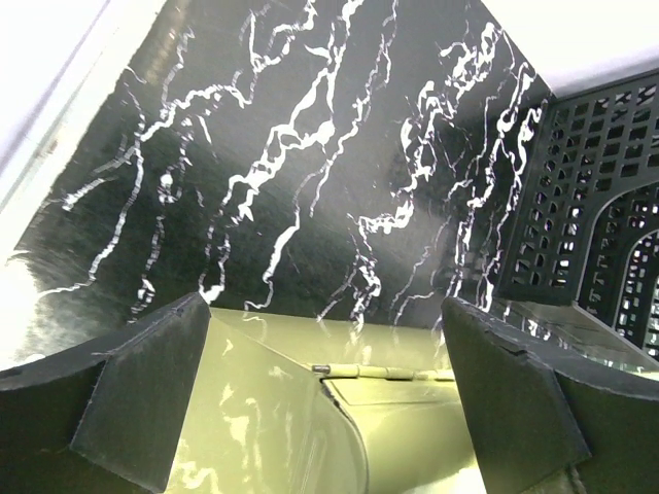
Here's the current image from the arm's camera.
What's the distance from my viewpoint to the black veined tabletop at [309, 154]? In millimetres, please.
320
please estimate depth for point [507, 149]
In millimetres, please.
457
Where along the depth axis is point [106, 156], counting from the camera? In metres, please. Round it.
0.24
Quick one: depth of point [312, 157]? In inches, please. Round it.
13
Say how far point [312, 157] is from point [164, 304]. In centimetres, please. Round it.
16
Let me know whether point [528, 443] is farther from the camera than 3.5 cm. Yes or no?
yes
